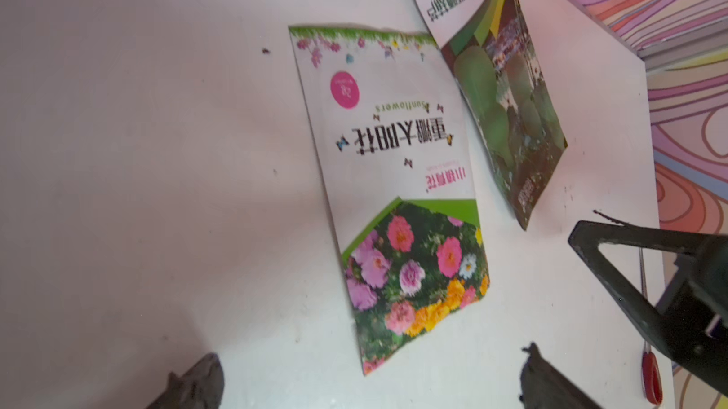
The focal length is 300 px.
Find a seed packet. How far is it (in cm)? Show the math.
Pixel: (385, 108)
Endpoints: (368, 30), (432, 328)
Span in the image = sqrt((432 - 368)^2 + (328 - 30)^2) = 305 px
True span ≈ 15.0 cm
Distance = focal length * true span / span in the image = 300 * 15.0 / 305 = 14.8 cm
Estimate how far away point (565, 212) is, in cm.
27.0
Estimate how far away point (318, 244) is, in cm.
13.0
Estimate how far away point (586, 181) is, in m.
0.30
